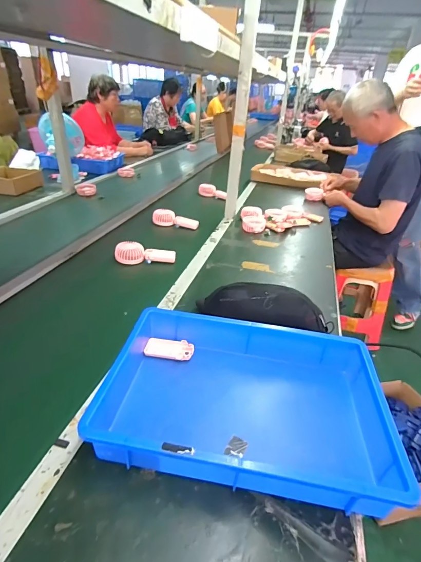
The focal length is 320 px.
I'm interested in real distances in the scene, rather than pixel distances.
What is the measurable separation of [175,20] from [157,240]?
0.696 m

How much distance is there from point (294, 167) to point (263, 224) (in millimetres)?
1053

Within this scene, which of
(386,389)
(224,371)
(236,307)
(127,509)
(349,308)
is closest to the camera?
(127,509)

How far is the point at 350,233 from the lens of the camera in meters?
1.518

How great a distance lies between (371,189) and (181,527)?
142.6 centimetres

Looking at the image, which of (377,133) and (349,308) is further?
(349,308)

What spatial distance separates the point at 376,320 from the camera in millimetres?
1653

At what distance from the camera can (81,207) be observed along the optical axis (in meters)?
1.591

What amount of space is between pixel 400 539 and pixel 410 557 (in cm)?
4.4

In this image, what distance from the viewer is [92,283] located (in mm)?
952

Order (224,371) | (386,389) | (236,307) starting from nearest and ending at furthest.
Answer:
(224,371) < (236,307) < (386,389)

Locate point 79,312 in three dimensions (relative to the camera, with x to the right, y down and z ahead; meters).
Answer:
(-0.370, 0.089, 0.907)

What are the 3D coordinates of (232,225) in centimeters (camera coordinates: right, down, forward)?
(9.2, -22.6, 131.3)

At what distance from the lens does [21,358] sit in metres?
0.768

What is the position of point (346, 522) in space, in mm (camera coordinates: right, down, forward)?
(177, 315, 418)

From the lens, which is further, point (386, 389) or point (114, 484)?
point (386, 389)

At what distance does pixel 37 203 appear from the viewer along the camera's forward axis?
4.562 ft

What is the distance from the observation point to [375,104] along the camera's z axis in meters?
1.261

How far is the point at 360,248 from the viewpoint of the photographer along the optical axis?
150.7 cm

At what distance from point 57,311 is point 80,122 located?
1696 millimetres

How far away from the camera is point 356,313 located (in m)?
1.980

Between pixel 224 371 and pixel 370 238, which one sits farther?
pixel 370 238

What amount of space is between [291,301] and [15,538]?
59.6cm
